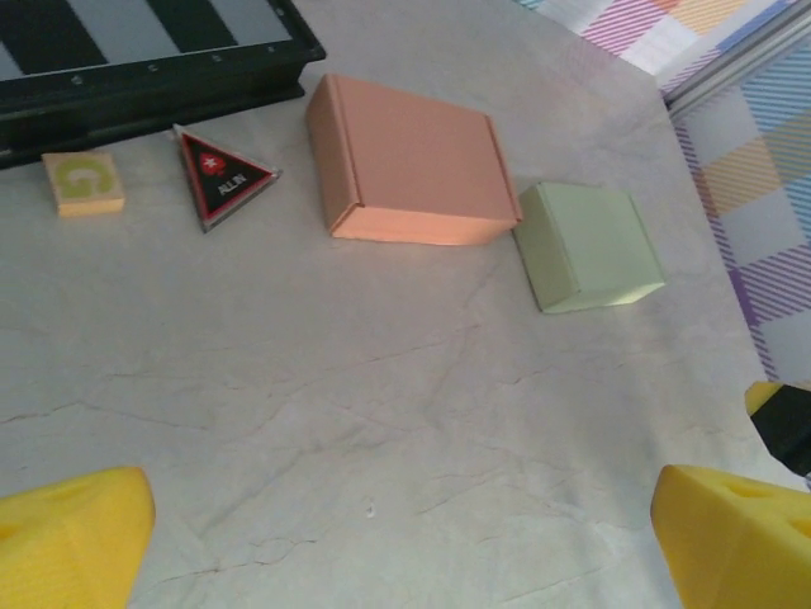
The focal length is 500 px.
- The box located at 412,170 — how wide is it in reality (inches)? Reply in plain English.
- Side to side, the width of the box located at 412,170 is about 4.3 inches.
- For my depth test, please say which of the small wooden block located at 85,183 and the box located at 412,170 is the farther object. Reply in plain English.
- Comparing the box located at 412,170 and the small wooden block located at 85,183, the more distant object is the box.
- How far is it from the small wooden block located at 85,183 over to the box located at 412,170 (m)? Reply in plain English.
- Going straight from the small wooden block located at 85,183 to the box located at 412,170 covers 0.195 meters.
